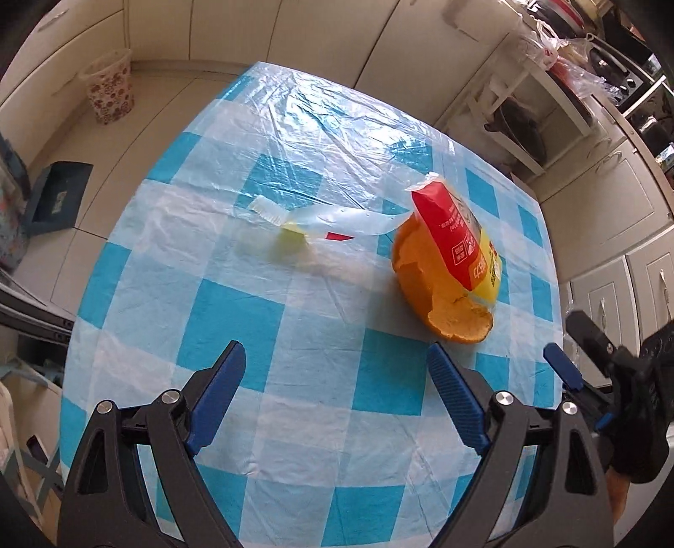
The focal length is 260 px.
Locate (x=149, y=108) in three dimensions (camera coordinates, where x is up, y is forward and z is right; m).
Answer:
(0.632, 0.645, -0.710)

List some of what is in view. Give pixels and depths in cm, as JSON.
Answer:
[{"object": "glossy red-yellow packet", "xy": [468, 240], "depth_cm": 15.4}, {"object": "table", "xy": [295, 422], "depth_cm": 13.5}]

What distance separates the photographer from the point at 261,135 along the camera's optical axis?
197mm

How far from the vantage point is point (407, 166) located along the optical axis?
0.791 ft

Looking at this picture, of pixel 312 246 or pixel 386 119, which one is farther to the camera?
pixel 386 119

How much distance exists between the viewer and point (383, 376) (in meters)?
0.163

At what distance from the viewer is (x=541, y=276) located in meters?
0.270

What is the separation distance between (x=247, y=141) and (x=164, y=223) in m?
0.098

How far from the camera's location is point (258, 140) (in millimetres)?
194

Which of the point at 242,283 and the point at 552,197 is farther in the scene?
the point at 552,197

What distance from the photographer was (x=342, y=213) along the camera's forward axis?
0.173 meters

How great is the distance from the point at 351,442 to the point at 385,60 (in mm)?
1034

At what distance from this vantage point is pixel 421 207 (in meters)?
0.146

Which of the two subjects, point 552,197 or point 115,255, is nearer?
point 115,255

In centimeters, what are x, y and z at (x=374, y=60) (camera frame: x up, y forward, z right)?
(76.3, 68.7, 13.9)

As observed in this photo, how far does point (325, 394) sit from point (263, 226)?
11.7cm

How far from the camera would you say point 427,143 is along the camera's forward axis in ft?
0.890

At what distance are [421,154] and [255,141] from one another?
18.0 cm
